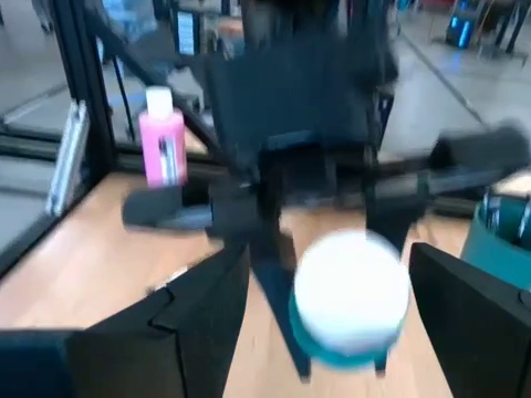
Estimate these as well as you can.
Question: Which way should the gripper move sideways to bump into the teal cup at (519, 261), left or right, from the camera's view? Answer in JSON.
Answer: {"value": "right"}

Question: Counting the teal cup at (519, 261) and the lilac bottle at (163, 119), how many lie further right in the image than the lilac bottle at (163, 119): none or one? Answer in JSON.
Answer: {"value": "one"}

